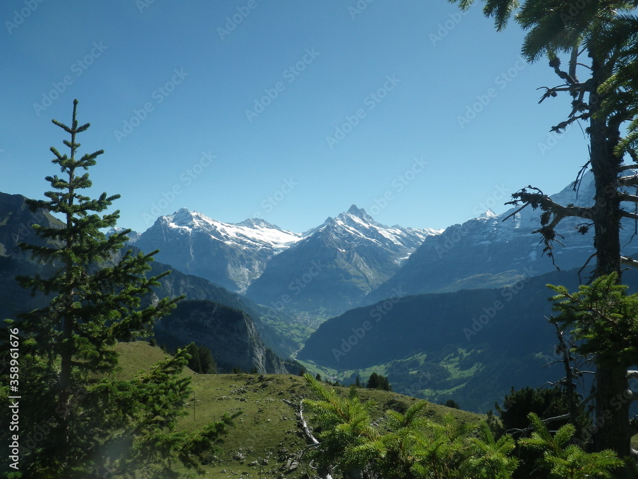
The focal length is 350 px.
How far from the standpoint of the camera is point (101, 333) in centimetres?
1288

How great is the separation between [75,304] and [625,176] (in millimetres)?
17248

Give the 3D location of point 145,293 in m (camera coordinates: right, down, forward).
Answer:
(-6.81, 2.11, 13.71)

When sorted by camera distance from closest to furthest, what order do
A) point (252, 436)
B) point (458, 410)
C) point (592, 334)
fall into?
1. point (592, 334)
2. point (252, 436)
3. point (458, 410)

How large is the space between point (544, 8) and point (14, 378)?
1749cm

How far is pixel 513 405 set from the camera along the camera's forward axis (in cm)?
2098

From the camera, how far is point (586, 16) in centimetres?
596

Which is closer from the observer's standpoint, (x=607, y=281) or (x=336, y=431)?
(x=336, y=431)

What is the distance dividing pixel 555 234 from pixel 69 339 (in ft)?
52.0

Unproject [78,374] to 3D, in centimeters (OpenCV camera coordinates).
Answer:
(-890, 500, 1297)

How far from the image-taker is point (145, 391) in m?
12.0

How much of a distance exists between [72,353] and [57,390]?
1.31m

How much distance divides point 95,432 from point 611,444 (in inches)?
579

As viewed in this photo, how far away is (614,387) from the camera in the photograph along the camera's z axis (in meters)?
7.39

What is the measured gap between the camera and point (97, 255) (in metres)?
14.1

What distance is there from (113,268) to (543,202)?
48.0 ft

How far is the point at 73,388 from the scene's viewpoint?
1261 centimetres

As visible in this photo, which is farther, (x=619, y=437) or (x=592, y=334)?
(x=619, y=437)

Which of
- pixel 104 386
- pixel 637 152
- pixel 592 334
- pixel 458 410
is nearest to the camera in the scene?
pixel 592 334

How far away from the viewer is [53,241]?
14.7m

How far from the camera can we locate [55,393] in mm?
12141

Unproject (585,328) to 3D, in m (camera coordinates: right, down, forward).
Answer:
(4.26, 1.42, 5.60)

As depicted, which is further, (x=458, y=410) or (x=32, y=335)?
(x=458, y=410)
